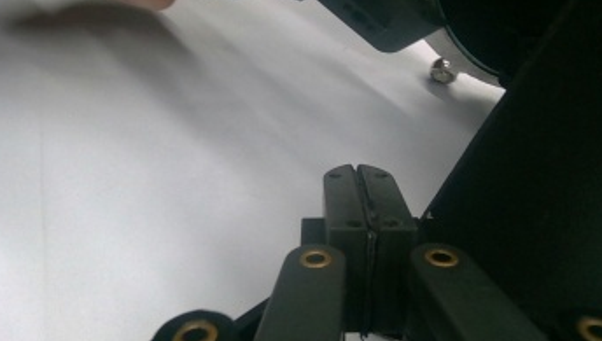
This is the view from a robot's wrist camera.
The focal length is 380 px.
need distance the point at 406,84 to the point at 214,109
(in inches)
Approximately 3.2 inches

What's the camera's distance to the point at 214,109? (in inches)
Approximately 5.8 inches

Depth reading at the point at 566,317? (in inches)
Approximately 2.1 inches

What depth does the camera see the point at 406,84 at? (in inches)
Approximately 6.4 inches

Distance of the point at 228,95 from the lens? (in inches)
Approximately 6.0 inches

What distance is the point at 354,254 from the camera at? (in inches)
Approximately 2.9 inches

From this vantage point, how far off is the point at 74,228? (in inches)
Approximately 4.7 inches

